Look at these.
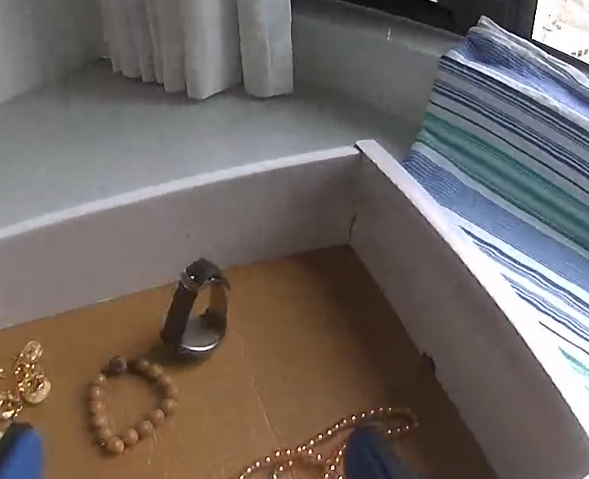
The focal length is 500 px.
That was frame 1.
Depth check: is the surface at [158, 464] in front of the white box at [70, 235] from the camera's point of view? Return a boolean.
True
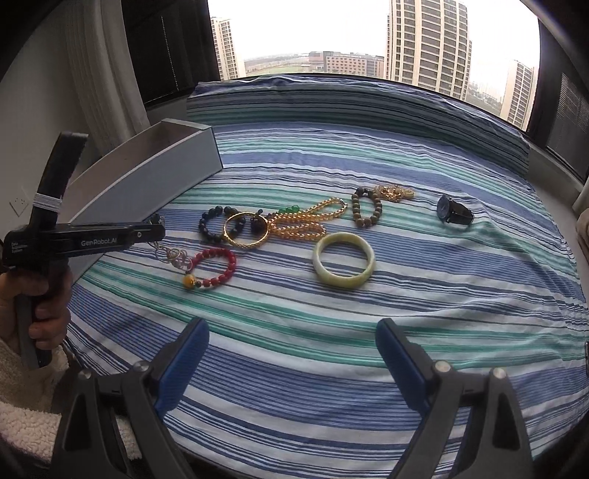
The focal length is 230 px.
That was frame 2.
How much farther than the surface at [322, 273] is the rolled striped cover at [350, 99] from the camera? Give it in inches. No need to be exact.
10
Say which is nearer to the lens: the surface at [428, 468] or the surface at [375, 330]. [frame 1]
surface at [428, 468]
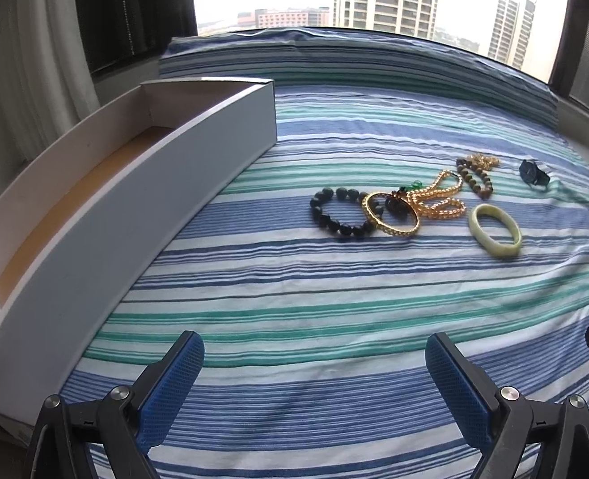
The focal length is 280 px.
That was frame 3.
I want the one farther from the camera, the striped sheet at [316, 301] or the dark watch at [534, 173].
dark watch
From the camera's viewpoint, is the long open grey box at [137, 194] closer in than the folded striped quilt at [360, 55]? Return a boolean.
True
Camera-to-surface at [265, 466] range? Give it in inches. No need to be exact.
6
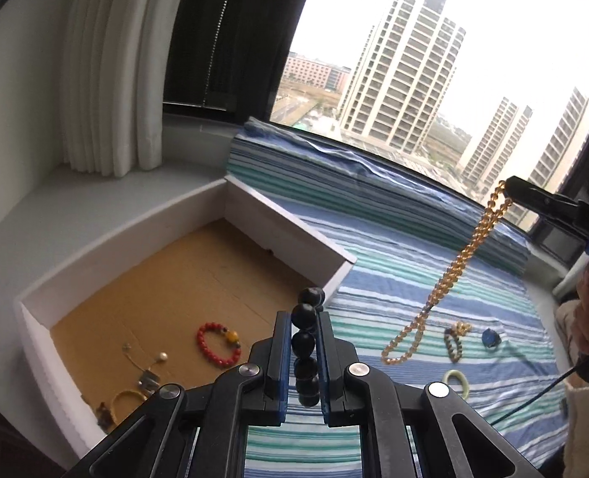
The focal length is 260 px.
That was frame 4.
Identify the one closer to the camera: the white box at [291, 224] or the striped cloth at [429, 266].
white box
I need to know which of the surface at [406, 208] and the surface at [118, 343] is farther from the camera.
surface at [406, 208]
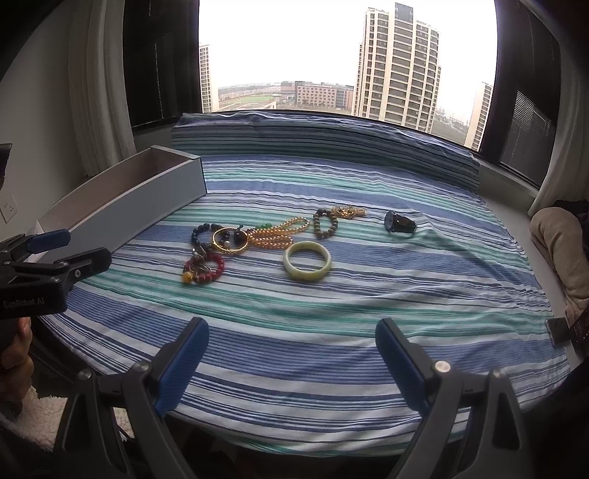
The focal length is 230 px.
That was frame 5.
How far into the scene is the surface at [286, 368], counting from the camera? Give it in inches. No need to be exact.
10
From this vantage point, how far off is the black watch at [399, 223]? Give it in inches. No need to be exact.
16
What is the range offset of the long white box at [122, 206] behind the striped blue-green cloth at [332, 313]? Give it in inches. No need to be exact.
2
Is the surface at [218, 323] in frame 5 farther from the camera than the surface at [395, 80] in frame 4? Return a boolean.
False
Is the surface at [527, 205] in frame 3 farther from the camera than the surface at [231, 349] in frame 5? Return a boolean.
True
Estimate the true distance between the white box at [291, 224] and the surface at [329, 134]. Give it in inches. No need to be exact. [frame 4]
18
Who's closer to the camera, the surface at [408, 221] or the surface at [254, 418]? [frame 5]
surface at [254, 418]
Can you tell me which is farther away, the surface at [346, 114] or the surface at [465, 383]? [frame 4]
surface at [346, 114]
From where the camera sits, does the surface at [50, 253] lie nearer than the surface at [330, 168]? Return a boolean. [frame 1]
True
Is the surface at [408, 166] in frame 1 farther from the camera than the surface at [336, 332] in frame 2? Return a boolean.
True
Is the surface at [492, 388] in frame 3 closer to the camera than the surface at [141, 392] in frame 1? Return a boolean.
True
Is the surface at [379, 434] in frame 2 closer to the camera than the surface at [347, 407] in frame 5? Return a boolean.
True
